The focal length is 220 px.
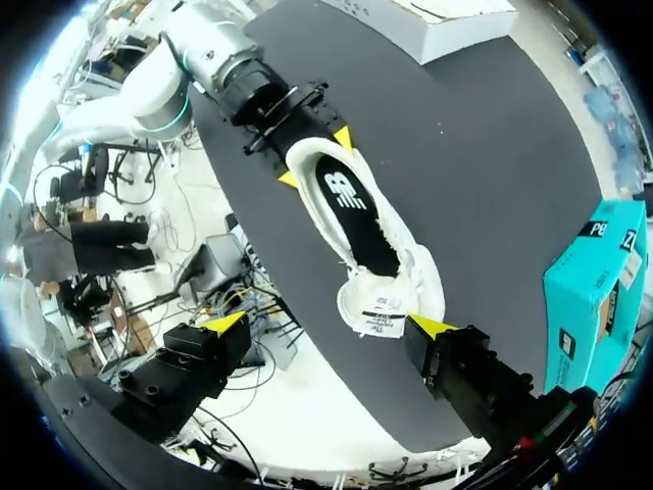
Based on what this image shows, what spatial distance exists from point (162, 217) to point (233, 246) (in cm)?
102.4

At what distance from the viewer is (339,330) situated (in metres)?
0.333

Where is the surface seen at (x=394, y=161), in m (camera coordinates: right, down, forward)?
(0.092, -0.110, 0.277)

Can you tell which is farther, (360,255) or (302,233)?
(302,233)

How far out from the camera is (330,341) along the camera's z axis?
0.340 meters

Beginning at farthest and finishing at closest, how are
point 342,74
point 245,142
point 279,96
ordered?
1. point 245,142
2. point 342,74
3. point 279,96

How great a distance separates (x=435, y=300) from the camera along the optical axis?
238 millimetres

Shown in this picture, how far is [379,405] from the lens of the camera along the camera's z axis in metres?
0.336

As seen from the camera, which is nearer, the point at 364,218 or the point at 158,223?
the point at 364,218

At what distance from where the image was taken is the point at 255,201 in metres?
0.340

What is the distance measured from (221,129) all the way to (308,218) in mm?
256

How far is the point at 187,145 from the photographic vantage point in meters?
1.296

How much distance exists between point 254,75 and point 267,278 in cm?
101.8

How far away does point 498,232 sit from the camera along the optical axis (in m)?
0.248

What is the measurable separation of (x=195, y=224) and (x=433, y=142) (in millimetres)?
1550

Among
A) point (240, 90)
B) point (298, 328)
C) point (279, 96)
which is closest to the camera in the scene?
point (240, 90)

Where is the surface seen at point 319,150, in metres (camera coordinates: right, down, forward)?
(-0.008, -0.089, 0.201)

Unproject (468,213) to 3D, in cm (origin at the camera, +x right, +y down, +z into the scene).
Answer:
(20.0, -3.8, 25.9)

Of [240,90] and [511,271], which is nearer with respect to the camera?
[240,90]

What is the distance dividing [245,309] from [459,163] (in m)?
1.165

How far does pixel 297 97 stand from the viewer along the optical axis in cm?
21.9

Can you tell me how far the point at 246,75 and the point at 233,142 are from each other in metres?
0.188

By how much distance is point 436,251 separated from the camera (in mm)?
279
